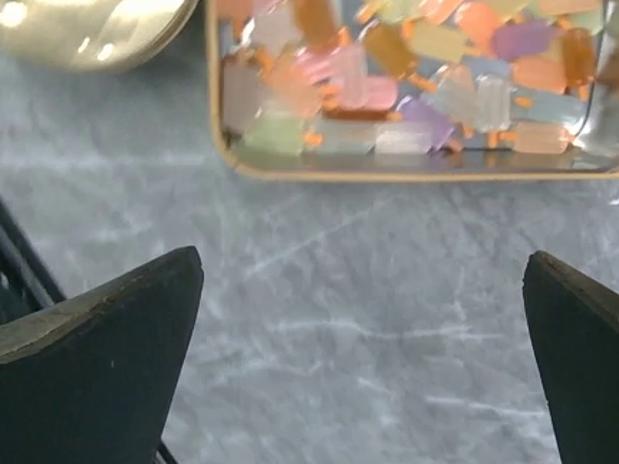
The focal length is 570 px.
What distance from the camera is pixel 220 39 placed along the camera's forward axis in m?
0.23

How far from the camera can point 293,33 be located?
9.26 inches

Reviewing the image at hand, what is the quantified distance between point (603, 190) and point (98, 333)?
0.898 feet

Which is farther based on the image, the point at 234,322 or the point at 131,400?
the point at 234,322

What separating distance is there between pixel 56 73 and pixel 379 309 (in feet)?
0.62

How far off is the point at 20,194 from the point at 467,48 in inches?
8.23

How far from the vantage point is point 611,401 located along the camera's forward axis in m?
0.09

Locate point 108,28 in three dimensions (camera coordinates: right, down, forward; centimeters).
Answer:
(-6.1, -6.2, 17.5)

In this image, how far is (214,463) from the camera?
12.91 inches

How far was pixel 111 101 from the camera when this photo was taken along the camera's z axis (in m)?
0.25

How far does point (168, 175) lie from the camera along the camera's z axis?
0.872 ft

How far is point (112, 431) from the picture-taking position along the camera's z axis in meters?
0.11

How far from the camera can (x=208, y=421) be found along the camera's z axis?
31.7 centimetres

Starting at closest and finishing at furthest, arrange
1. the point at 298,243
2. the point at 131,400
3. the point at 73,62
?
the point at 131,400
the point at 73,62
the point at 298,243

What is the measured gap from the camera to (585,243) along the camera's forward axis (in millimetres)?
301

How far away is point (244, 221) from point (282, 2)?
0.10 metres

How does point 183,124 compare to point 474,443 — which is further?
point 474,443

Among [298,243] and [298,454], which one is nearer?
[298,243]

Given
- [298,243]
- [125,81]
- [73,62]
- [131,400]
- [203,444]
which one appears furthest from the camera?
[203,444]

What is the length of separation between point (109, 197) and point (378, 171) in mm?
122

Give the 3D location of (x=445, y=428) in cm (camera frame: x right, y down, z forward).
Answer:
(8.2, 11.8, 33.8)

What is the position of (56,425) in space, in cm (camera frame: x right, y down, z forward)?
(-3.8, 2.9, 9.3)

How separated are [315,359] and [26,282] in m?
0.14
